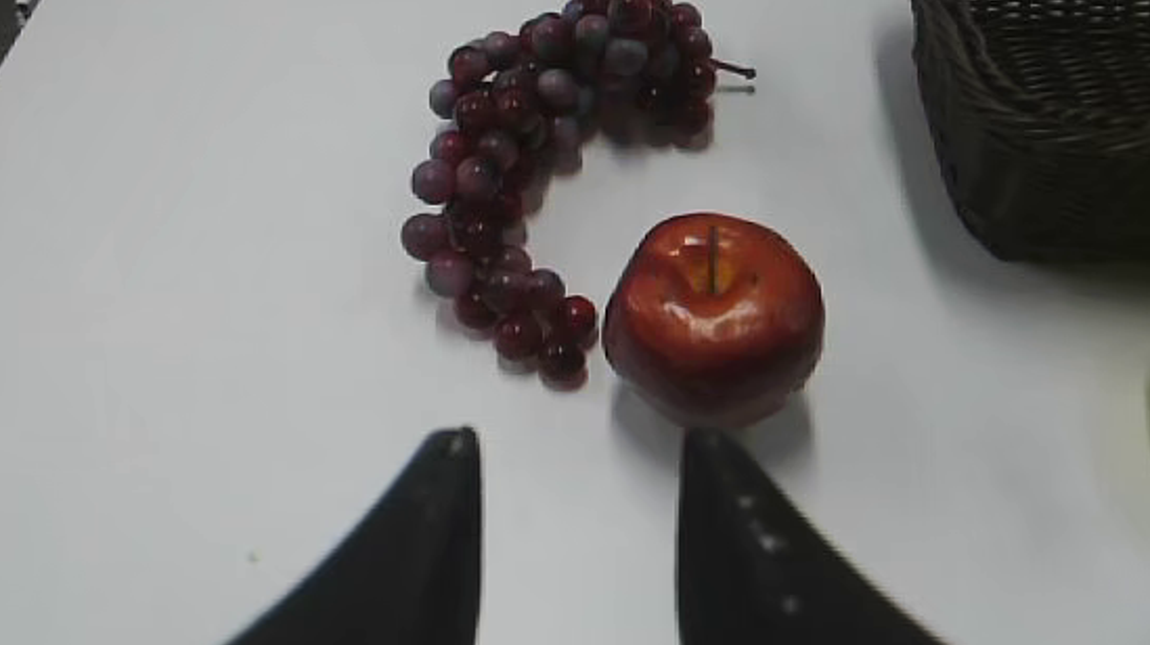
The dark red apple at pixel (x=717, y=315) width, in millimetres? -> Maybe 68 mm.
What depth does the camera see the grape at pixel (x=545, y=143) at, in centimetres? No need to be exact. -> It's roughly 46 cm from the lens.
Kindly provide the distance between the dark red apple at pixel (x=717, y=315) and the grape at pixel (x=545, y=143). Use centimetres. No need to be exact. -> ~16 cm
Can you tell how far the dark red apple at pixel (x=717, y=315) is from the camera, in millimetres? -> Estimated at 324 mm.
